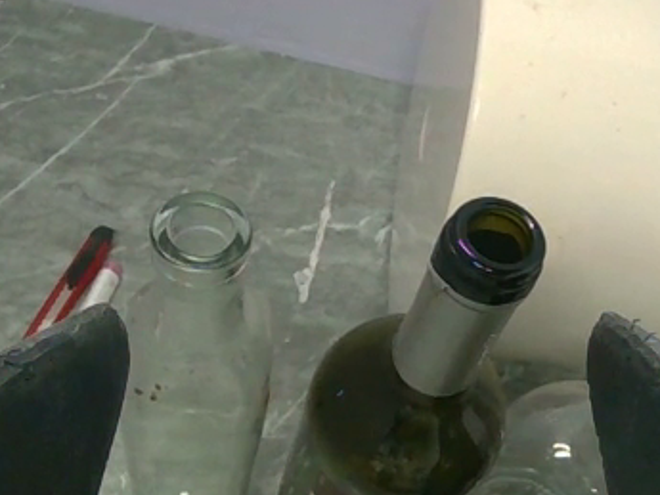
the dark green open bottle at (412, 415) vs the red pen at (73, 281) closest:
the dark green open bottle
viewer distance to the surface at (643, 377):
0.115 metres
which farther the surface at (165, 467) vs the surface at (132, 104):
the surface at (132, 104)
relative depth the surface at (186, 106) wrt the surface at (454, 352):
0.370 metres
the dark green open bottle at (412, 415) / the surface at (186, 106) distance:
0.398 metres
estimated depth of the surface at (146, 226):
0.550 metres
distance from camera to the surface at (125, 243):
0.540 metres
